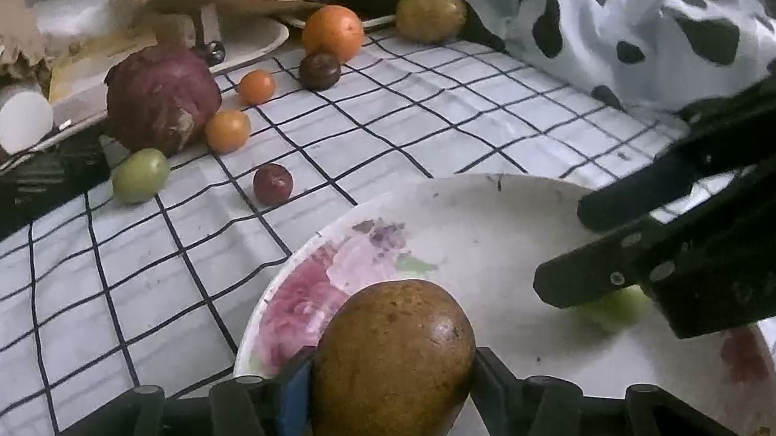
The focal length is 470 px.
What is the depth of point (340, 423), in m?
0.123
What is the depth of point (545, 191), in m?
0.210
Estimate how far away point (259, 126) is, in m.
0.309
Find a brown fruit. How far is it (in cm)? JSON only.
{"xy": [394, 379], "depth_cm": 12.4}
